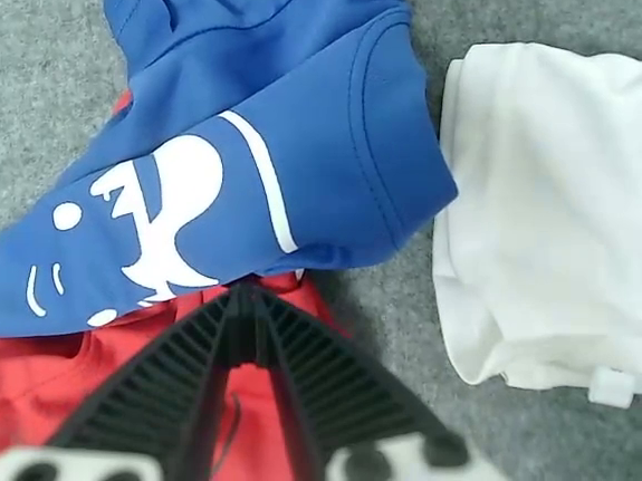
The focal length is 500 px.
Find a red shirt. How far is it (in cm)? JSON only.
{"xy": [18, 403], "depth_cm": 18.1}
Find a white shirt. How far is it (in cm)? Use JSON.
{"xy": [542, 225], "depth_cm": 18.7}
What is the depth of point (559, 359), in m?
0.190
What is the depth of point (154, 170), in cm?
17.9
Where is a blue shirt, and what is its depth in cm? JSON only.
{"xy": [264, 113], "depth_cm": 17.2}
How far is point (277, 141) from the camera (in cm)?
16.5
